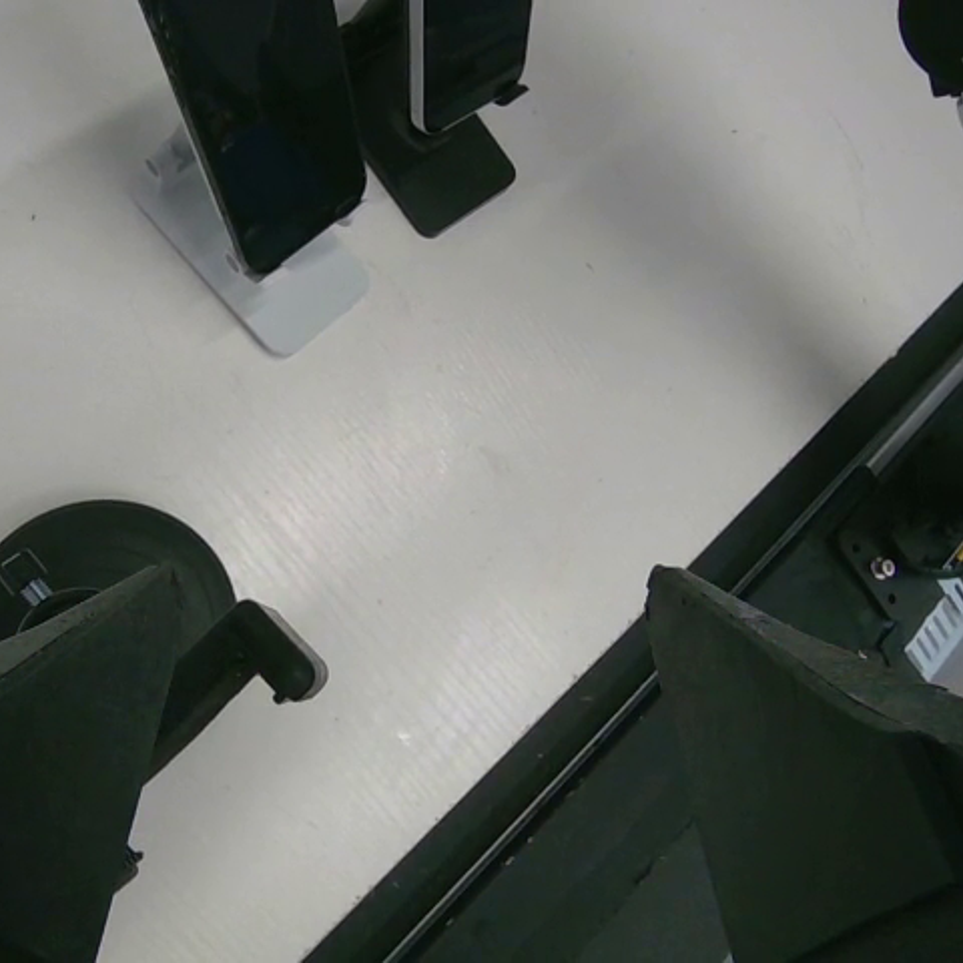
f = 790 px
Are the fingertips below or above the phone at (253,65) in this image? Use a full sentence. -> The fingertips appear below the phone at (253,65) in the image.
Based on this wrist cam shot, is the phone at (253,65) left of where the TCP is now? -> Yes
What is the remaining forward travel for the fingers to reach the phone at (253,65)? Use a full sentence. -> The gripper's remaining advance to be level with the phone at (253,65) is 21.1 cm.
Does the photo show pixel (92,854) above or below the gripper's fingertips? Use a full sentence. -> In the photo, pixel (92,854) is below the gripper's fingertips.
